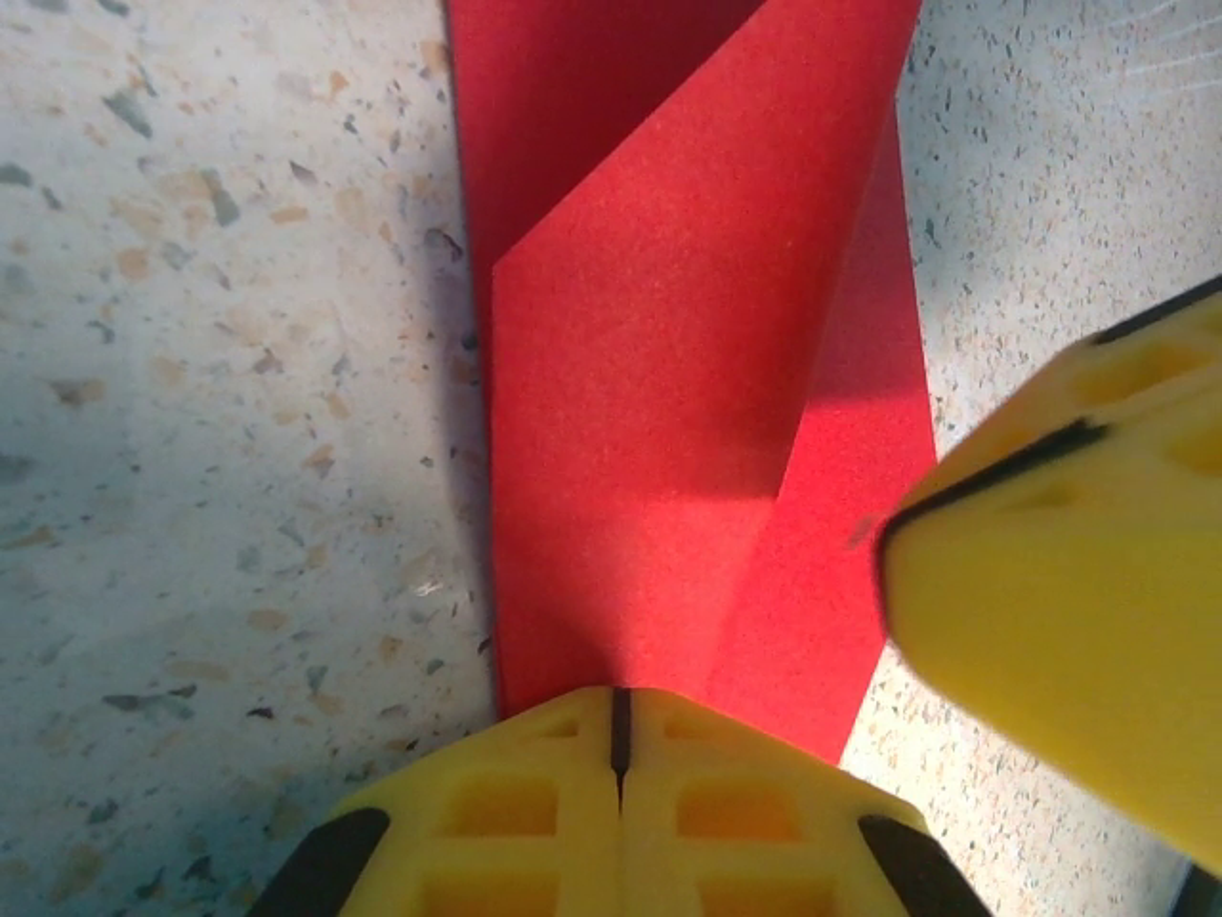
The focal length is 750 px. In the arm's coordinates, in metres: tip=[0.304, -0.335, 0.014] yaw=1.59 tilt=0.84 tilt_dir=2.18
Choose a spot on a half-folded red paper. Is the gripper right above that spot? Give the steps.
Half-folded red paper: pixel (648, 383)
Spot straight below the gripper: (596, 719)
Offset right in the picture ≈ -0.002 m
Offset up in the picture ≈ 0.043 m
Picture right, in the arm's axes = (cos(yaw), sin(yaw)) = (cos(1.59), sin(1.59)) = (-0.019, 1.000)
Picture up, in the arm's axes = (-sin(yaw), cos(yaw)) = (-1.000, -0.019)
Move = offset right × picture right + offset up × picture up = -0.002 × (-0.019, 1.000) + 0.043 × (-1.000, -0.019) = (-0.043, -0.003) m
Target = tip + move = (0.304, -0.335) + (-0.043, -0.003) = (0.261, -0.338) m
Distance to move = √((-0.043)² + (-0.003)²) = 0.043 m
Lined up (within 0.02 m)? 0.043 ≥ 0.02, so no
